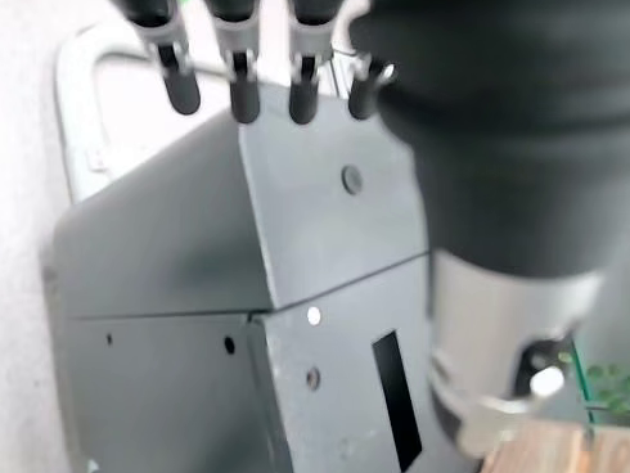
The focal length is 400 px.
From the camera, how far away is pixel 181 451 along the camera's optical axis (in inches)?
10.49

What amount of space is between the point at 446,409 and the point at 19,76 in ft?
2.107

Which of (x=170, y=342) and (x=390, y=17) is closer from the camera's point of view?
(x=390, y=17)

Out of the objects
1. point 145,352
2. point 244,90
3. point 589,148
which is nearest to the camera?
point 589,148

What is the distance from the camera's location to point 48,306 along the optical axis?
1.551 feet

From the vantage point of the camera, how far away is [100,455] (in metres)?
0.370

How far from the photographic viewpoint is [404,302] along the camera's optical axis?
12.33 inches

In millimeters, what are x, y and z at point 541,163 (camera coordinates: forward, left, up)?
(60, -33, 10)

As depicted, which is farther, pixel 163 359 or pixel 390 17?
pixel 163 359

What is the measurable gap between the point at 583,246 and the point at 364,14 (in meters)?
0.052

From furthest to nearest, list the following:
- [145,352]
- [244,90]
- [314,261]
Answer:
[145,352] → [314,261] → [244,90]

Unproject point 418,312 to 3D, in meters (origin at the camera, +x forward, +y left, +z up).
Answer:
(0.327, -0.083, -0.061)

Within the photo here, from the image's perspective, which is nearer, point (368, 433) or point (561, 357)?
point (561, 357)

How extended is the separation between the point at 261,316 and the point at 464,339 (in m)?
0.138

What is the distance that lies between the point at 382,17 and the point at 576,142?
1.30 inches

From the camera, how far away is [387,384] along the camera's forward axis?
0.272 m

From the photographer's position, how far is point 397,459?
0.854ft

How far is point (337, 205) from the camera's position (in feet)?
0.892

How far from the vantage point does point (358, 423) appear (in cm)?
23.9

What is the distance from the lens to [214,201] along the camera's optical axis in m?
0.236

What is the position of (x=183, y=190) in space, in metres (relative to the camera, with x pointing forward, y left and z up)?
(0.258, 0.086, 0.030)

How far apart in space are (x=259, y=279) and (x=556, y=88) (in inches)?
6.93
